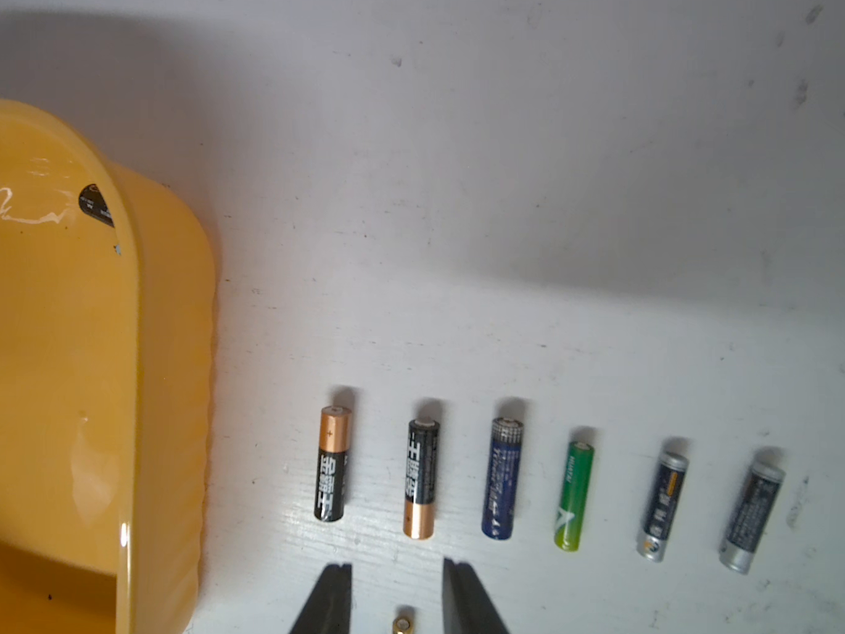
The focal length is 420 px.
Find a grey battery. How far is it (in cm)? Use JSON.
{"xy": [763, 481], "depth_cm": 16.2}
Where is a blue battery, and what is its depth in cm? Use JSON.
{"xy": [508, 429], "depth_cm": 17.1}
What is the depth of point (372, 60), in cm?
17.3
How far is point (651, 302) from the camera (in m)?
0.168
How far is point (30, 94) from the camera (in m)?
0.199
